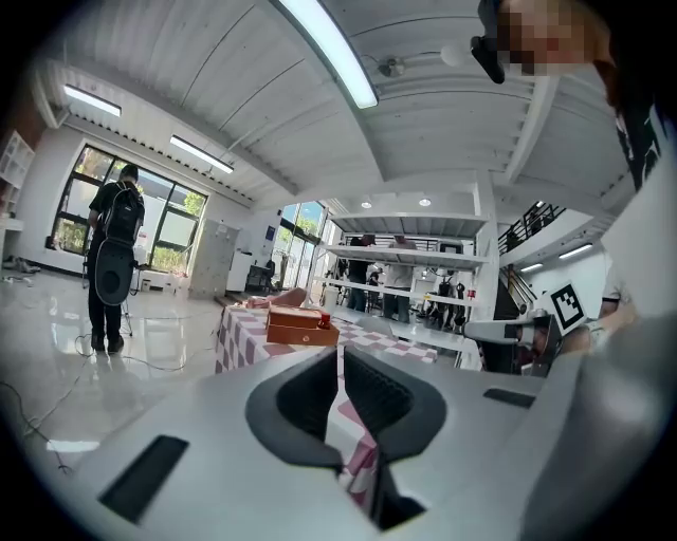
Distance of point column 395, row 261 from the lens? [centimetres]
217
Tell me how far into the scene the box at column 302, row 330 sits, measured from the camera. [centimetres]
48
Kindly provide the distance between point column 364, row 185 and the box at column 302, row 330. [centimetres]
269
